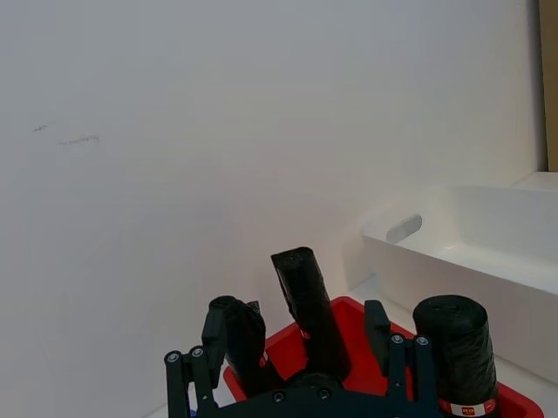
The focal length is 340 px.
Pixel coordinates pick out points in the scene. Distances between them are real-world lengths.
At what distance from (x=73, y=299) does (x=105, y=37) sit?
28.9cm

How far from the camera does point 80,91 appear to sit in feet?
1.187

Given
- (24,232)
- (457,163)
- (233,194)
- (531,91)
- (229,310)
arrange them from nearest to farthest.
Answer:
(229,310), (24,232), (233,194), (457,163), (531,91)

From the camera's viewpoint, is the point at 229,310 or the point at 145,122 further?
the point at 145,122

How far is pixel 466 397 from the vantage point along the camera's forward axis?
224 mm

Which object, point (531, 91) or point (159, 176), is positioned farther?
point (531, 91)

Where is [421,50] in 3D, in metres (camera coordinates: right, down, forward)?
(0.231, -0.253, 0.558)

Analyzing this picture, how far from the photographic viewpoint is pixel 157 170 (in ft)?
1.331

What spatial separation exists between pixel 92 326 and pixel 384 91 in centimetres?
51.7

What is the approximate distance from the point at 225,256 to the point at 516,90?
66.1 centimetres

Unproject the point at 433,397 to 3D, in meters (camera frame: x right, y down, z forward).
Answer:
(0.059, 0.074, 0.130)

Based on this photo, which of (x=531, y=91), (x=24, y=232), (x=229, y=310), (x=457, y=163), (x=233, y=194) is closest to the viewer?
(x=229, y=310)

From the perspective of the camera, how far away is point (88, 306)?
389 mm

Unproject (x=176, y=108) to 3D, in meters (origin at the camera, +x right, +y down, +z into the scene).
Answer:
(-0.123, -0.114, 0.407)

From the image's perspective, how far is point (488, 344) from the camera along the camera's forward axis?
221 mm

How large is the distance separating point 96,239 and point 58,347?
0.417 ft

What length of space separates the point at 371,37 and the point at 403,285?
364mm

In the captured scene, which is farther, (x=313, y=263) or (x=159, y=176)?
(x=159, y=176)

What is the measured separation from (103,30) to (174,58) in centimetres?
7.7

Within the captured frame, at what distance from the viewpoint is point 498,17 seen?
0.627 metres

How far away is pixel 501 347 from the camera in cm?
35.8

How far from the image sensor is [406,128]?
1.864 feet

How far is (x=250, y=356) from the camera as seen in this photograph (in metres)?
0.334
